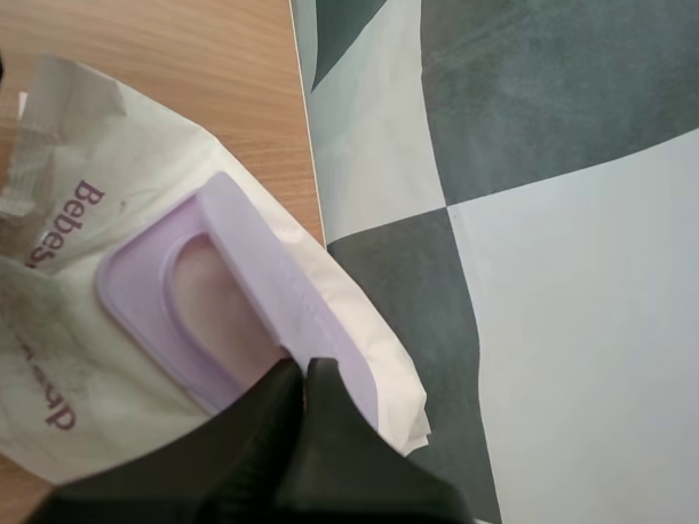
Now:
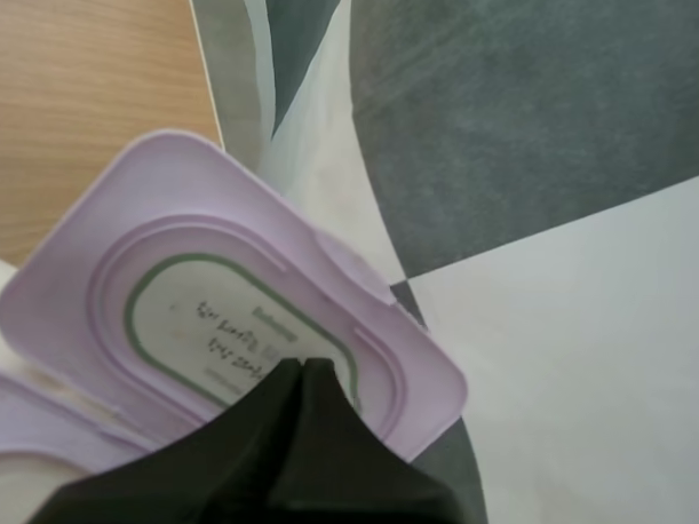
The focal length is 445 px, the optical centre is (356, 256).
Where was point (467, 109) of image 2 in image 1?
[513, 80]
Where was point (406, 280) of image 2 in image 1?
[445, 207]
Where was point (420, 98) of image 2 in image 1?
[477, 68]
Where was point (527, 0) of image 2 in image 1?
[571, 3]
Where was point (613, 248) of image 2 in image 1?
[604, 188]
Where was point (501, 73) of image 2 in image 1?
[543, 56]
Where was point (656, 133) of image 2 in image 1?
[645, 109]
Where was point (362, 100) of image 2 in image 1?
[428, 64]
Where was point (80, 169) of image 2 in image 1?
[197, 92]
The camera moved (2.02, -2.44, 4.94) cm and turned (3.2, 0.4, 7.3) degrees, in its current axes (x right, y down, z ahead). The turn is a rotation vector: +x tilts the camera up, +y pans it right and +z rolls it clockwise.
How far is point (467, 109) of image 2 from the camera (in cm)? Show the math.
Same point in image 1: (513, 80)
Lens distortion: small
With the camera's turn undone = (513, 80) rotated by (-3.2, -0.4, -7.3) degrees = (485, 91)
Parallax in x = 485 - 467 = 18 px
Pixels from centre = 485 - 356 = 129 px
Depth = (focal length * move right - pixels from centre * move ahead) / parallax = (445 * 2.02 - 129 * 4.94) / 18 = (898.9 - 637.26) / 18 = 261.64 / 18 = 14.5 cm
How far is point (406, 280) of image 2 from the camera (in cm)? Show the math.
Same point in image 1: (445, 207)
Lens distortion: small
With the camera's turn undone = (445, 207) rotated by (-3.2, -0.4, -7.3) degrees = (436, 221)
Parallax in y = 221 - 280 = -59 px
Pixels from centre = 221 - 256 = -35 px
Depth = (focal length * move down - pixels from centre * move ahead) / parallax = (445 * (-2.44) - (-35) * 4.94) / (-59) = (-1085.8 - (-172.9)) / (-59) = -912.9 / (-59) = 15.5 cm
